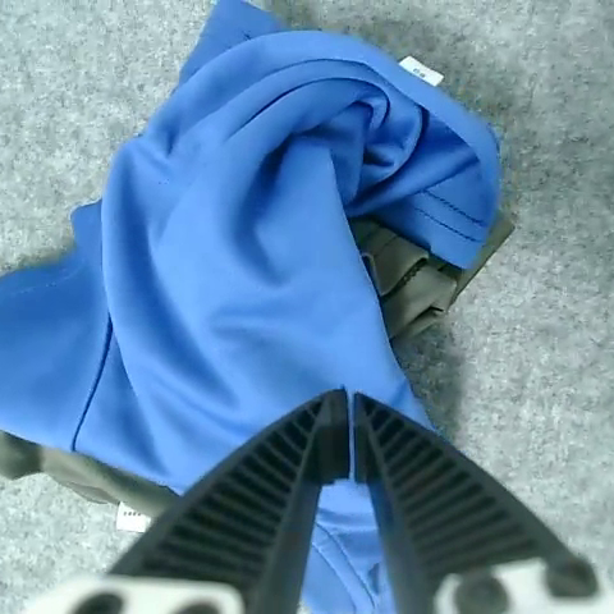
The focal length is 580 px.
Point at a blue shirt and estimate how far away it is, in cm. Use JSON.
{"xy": [230, 255], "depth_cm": 15.7}
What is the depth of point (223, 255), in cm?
15.7
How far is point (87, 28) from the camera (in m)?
0.241
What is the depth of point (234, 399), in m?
0.175
